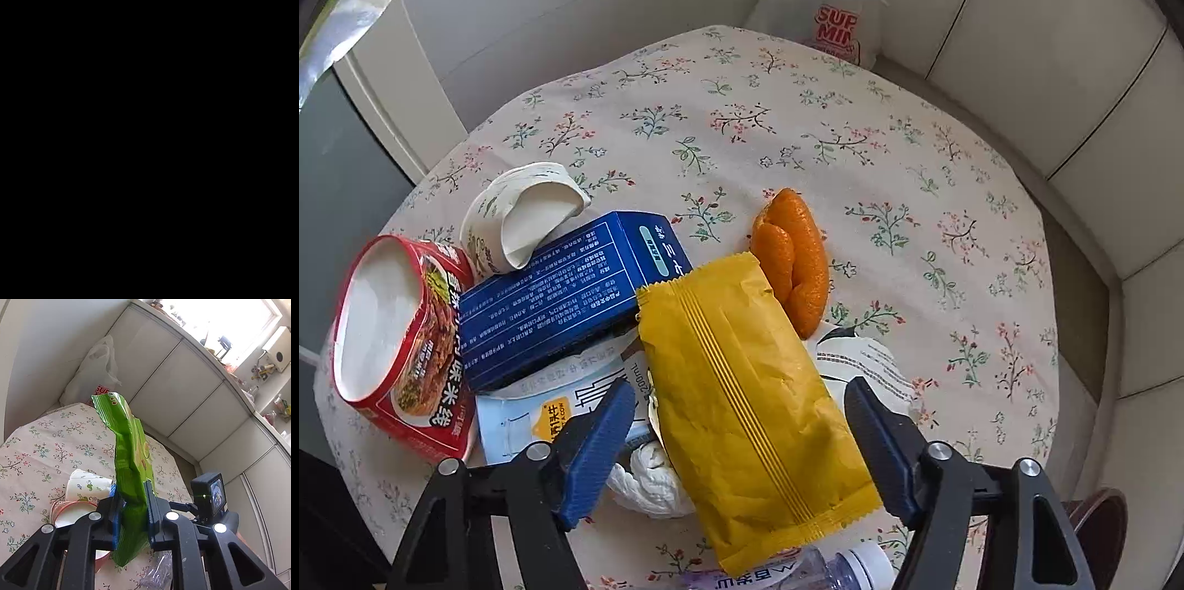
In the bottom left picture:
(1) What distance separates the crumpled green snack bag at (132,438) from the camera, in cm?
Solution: Relative to the camera, the crumpled green snack bag at (132,438) sits at a depth of 9 cm.
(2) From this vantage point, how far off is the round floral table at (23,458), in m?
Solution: The range from the camera to the round floral table at (23,458) is 0.25 m.
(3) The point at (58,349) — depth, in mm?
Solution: Along the camera's viewing axis, the point at (58,349) is 435 mm out.
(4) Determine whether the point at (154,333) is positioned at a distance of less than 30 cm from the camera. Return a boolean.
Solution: False
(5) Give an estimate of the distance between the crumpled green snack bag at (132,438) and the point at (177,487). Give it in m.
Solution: Between the crumpled green snack bag at (132,438) and the point at (177,487), the distance is 0.51 m.
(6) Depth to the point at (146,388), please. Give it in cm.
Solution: The estimated depth of the point at (146,388) from the camera is 101 cm.
